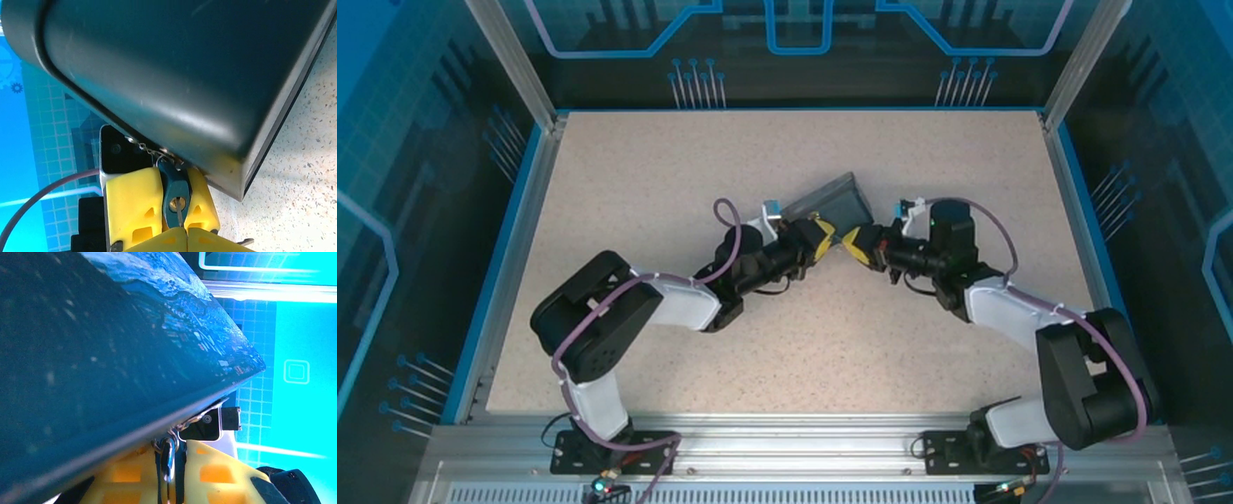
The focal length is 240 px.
> how far is the hand from the key at (x=180, y=215) at the finger tips
Answer in millimetres. A rough figure will do. Answer in a sentence.
The straight-line distance between the gripper tips and the key at (x=180, y=215) is 23 millimeters.
